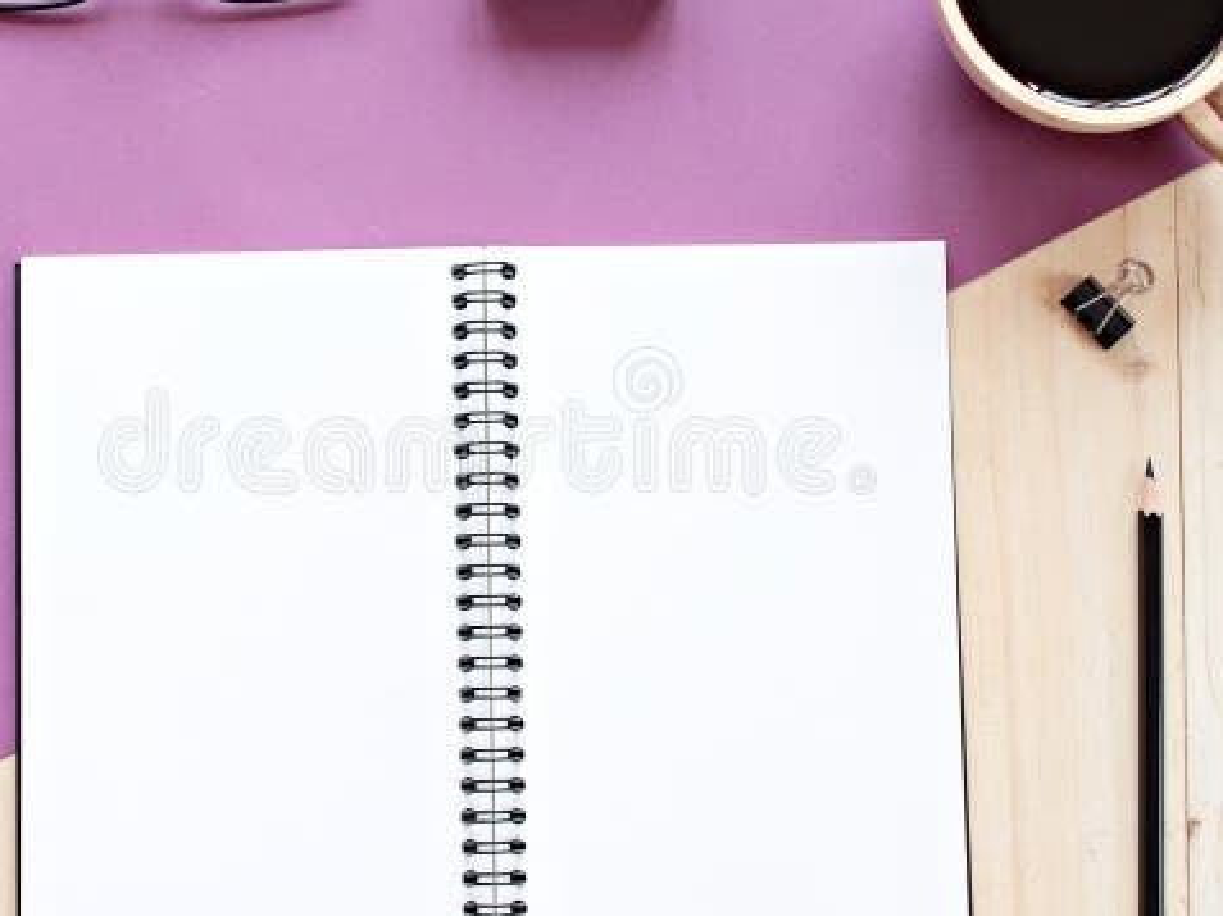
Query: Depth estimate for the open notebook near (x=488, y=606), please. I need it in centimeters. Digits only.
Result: 55.9
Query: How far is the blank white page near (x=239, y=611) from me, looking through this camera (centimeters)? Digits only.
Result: 56.0
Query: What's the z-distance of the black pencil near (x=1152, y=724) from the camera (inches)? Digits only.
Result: 21.9
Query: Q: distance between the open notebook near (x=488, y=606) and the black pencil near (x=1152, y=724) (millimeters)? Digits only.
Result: 189
